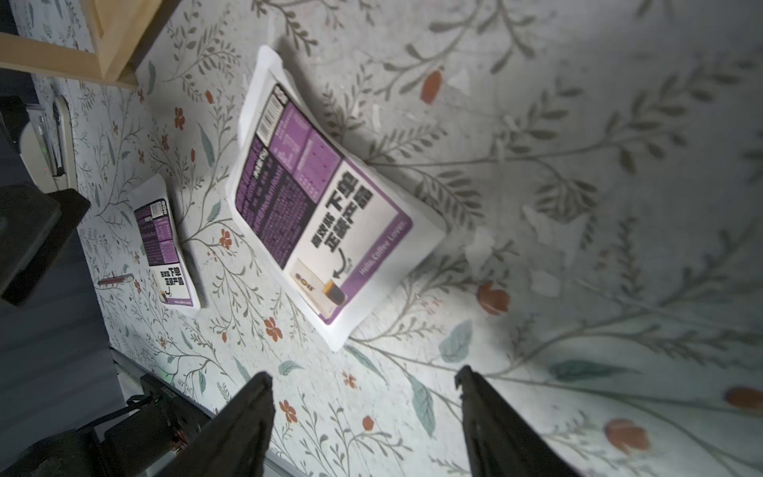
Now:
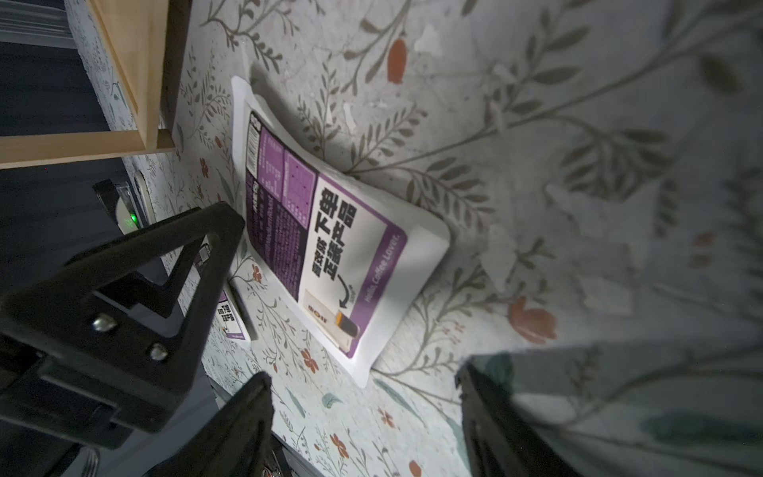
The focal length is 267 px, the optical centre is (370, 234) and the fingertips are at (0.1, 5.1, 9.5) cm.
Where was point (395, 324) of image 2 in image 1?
[382, 296]
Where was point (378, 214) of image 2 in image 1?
[393, 202]
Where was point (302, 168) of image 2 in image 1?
[327, 149]
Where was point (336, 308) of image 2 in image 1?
[328, 278]
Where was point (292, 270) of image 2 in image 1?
[286, 239]
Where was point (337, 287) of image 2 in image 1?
[334, 258]
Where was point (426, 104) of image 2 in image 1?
[448, 126]
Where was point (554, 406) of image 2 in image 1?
[496, 360]
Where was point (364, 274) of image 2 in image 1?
[366, 250]
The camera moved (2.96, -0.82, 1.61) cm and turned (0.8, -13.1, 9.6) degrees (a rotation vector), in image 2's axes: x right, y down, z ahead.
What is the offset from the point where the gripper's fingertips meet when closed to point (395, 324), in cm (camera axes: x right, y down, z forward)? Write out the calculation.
In image 1: (382, 296)
Lens distortion: small
With the camera's turn undone = (382, 296) rotated by (-0.8, 13.1, -9.6) degrees = (456, 294)
Shift in x = 456 - 395 = 61 px
Pixels from centre = 456 - 370 = 86 px
Depth = (focal length * move right - pixels from centre * move ahead) / shift = (267 * 2.96 - 86 * 1.61) / 61 = (790.32 - 138.46) / 61 = 651.86 / 61 = 10.7 cm
Right of the camera: about 1.0 cm
Down from the camera: about 3.4 cm
Offset = (right, down, depth) - fingertips = (1.0, 3.4, 10.7) - (0.1, 5.1, 9.5) = (0.9, -1.7, 1.2) cm
Between the fingers? no
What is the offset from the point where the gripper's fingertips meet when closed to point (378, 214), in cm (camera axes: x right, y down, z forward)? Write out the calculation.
In image 1: (393, 202)
Lens distortion: small
With the camera's turn undone = (393, 202) rotated by (-0.8, 13.1, -9.6) degrees = (451, 196)
Shift in x = 451 - 378 = 73 px
Pixels from centre = 451 - 370 = 81 px
Depth = (focal length * move right - pixels from centre * move ahead) / shift = (267 * 2.96 - 81 * 1.61) / 73 = (790.32 - 130.41) / 73 = 659.91 / 73 = 9.0 cm
Right of the camera = (x - centre x) * depth / focal length = (378 - 370) * 9.0 / 267 = 0.3 cm
Down from the camera = (y - centre y) * depth / focal length = (214 - 234) * 9.0 / 267 = -0.7 cm
Offset = (right, down, depth) - fingertips = (0.3, -0.7, 9.0) - (0.1, 5.1, 9.5) = (0.2, -5.8, -0.5) cm
Between the fingers? no
